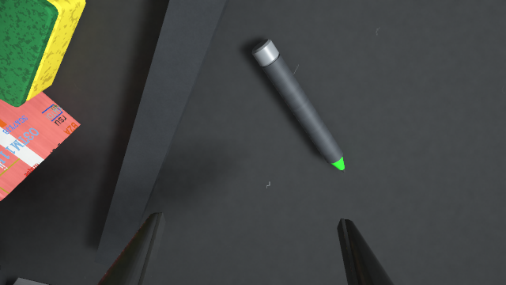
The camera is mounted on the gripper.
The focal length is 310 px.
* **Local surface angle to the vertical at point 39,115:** 0°
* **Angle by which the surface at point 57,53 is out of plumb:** 0°
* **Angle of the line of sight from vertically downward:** 35°
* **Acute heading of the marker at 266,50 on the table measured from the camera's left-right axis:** 55°
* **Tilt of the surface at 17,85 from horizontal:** 0°
